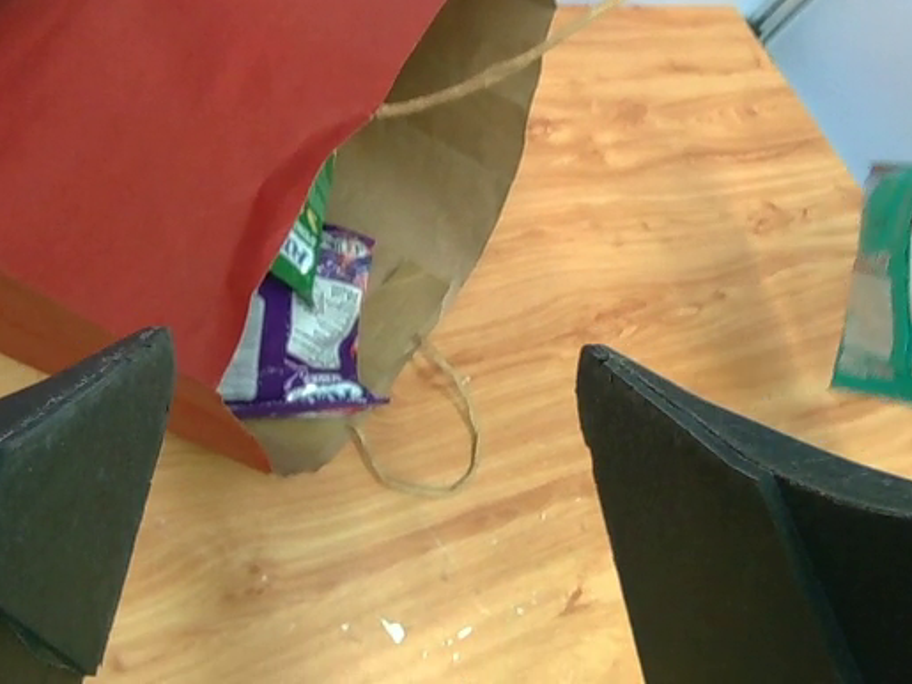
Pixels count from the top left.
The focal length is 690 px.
[request] A vertical partition drawn in the image halfway between the green packet at <886, 339> and the purple packet at <291, 365> splits the picture in two. Which part holds the green packet at <886, 339>: left or right?
[reply] right
[request] Splitting the photo down the middle, which half would be wrong to throw away if the green packet at <886, 339> is needed, right or left?
[reply] right
[request] Suppose a robot must pull the purple packet at <291, 365>, not push it, so it ends up further off-centre in the image. Which side of the purple packet at <291, 365> should the gripper hold, right or left?
[reply] left
